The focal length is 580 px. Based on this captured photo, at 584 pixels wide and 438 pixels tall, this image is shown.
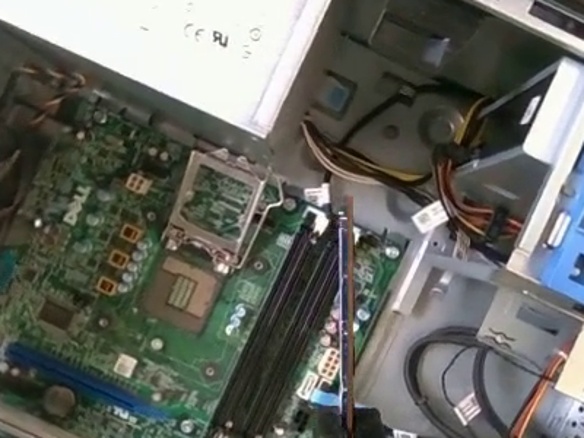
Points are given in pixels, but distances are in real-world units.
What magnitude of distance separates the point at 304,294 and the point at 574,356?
17.4cm

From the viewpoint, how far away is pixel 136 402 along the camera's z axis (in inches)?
14.12

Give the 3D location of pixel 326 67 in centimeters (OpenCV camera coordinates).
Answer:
(2.1, -9.0, 34.8)

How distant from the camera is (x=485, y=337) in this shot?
32.0 cm

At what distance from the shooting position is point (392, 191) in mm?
376

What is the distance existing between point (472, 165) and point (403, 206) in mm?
86

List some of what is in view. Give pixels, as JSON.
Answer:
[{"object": "ram", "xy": [346, 329]}]

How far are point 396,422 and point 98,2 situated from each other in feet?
0.990

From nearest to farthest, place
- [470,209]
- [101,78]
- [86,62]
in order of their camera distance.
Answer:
[86,62], [101,78], [470,209]

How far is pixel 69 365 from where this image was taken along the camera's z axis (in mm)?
364

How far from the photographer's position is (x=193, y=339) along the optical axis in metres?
0.366

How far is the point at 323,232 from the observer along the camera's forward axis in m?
0.356

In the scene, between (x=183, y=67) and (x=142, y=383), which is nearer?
(x=183, y=67)

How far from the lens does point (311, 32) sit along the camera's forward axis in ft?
0.741

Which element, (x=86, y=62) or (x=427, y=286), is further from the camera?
(x=427, y=286)

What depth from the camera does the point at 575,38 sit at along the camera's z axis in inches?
8.47

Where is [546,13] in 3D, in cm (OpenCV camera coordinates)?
(9.6, -7.7, 21.7)

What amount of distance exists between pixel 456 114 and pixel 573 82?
15.6cm
